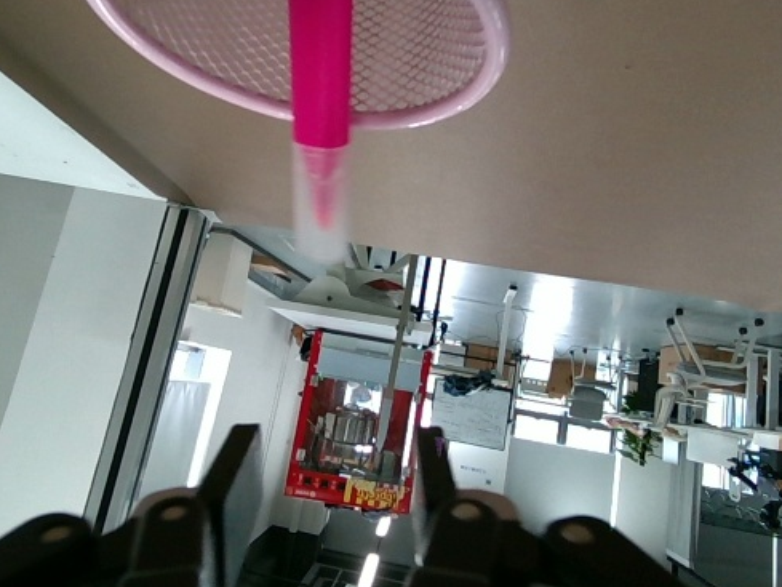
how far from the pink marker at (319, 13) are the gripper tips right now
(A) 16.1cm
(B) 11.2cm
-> B
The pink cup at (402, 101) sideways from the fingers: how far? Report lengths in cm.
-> Right by 1.8cm
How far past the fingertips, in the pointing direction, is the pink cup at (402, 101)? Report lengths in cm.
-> 0.9cm
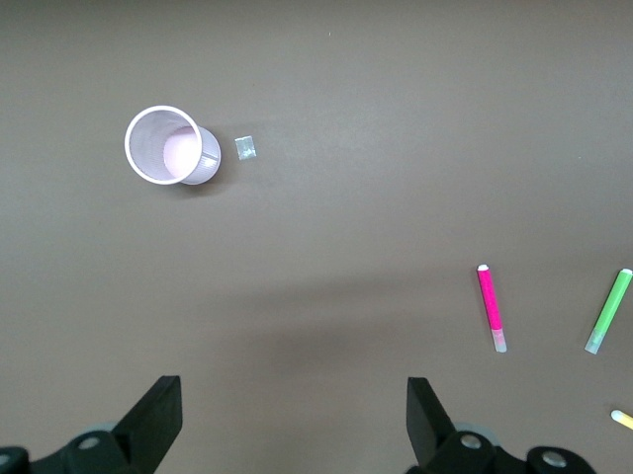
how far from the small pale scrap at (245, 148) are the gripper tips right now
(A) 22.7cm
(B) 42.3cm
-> B
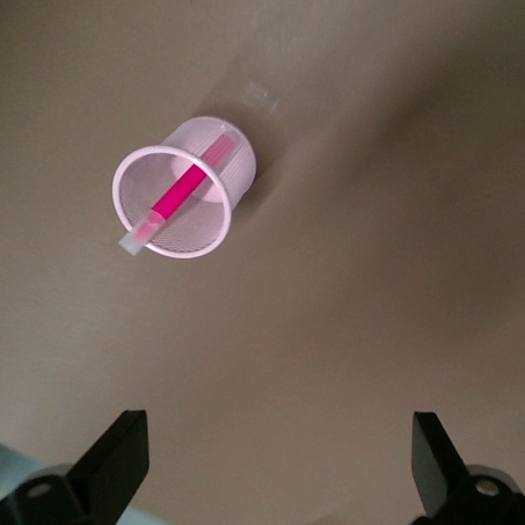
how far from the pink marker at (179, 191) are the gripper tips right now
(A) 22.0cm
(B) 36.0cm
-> A
